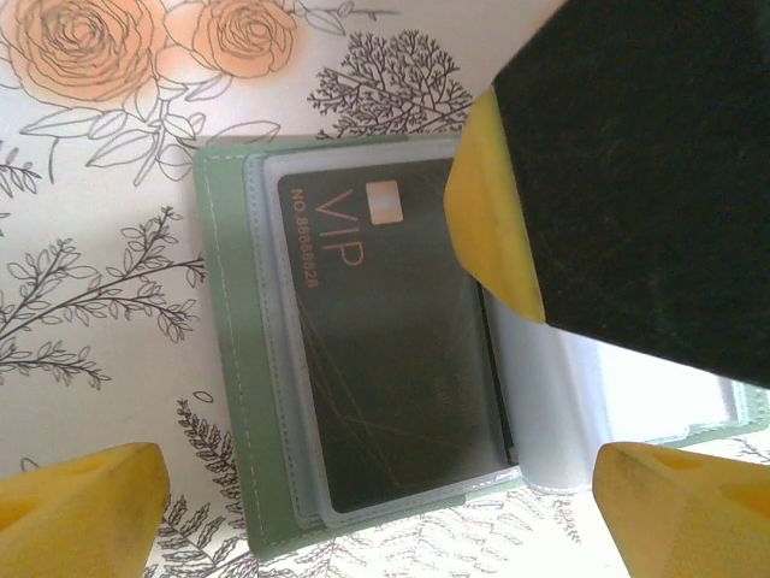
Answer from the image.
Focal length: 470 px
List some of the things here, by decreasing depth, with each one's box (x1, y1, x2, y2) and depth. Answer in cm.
black VIP card: [278, 159, 509, 513]; 12.1 cm
green card holder: [194, 140, 769, 559]; 11.7 cm

